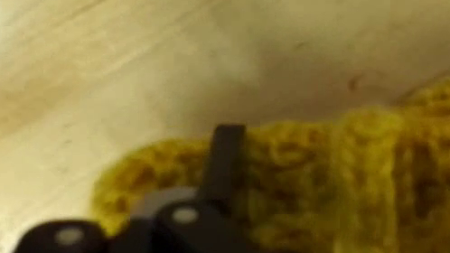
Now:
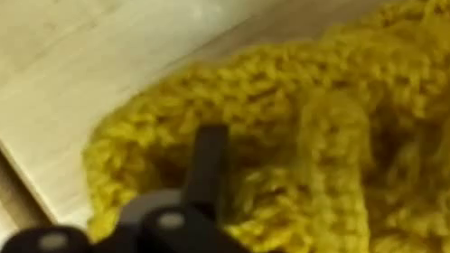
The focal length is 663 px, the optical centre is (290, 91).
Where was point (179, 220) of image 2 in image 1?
on the gripper
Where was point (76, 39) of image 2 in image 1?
[88, 184]
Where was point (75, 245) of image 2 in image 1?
on the gripper
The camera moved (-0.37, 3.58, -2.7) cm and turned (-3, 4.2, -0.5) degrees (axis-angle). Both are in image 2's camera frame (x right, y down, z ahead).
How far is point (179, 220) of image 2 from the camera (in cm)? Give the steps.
Same point in image 1: it moves with the camera, so can't triangulate
Depth by eye: about 11.6 cm
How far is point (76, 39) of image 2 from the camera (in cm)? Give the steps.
Same point in image 1: (88, 184)
Lens distortion: small
Without the rotation = (88, 184) rotated by (3, -4.2, 0.5) degrees = (34, 149)
Disparity in y = 149 - 39 = 110 px
Pixels from centre = 149 - 91 = 58 px
Depth = (focal length * move down - pixels from centre * move ahead) / disparity = (663 * 3.58 - 58 * (-2.7)) / 110 = (2373.54 - (-156.6)) / 110 = 2530.14 / 110 = 23.0 cm
